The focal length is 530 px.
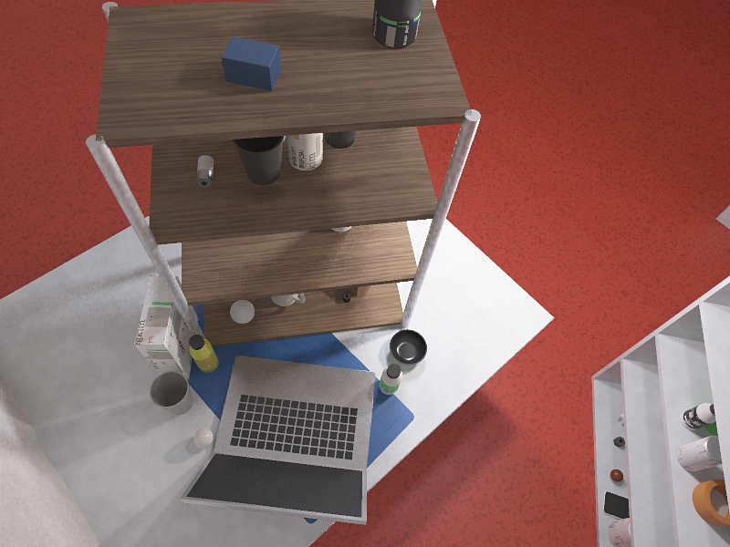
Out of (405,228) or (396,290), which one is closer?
(405,228)

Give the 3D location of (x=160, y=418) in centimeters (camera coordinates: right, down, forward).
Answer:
(-45.0, 32.0, 116.9)

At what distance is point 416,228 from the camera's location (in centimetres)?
146.4

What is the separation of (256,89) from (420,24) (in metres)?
0.278

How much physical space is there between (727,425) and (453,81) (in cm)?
104.9

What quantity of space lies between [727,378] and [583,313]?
80.9cm

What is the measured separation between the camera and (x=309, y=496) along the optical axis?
99.2cm

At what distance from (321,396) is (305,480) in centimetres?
20.5

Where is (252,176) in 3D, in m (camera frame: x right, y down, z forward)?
(-0.190, -0.164, 0.897)

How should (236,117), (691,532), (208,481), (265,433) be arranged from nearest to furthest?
(236,117), (208,481), (265,433), (691,532)

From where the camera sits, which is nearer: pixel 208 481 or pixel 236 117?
pixel 236 117

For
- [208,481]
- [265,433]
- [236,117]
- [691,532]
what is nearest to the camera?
[236,117]

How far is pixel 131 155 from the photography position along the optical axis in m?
2.305

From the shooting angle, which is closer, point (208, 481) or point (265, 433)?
point (208, 481)

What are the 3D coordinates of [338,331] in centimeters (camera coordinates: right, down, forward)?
(-6.5, 14.1, 129.5)

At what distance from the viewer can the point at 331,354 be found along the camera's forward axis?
126.9 centimetres

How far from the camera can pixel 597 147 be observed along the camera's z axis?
2518 mm

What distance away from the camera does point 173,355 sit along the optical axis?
3.584 feet

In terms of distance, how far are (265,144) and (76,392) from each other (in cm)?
73.1

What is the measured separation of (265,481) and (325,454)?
0.159m

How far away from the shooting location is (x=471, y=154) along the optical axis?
244.1 centimetres

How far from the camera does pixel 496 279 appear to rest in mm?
1401

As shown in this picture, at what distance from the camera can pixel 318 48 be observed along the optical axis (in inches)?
29.95
